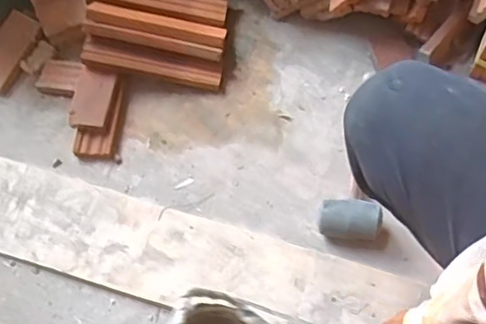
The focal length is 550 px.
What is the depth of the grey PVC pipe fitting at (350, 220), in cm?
82.5
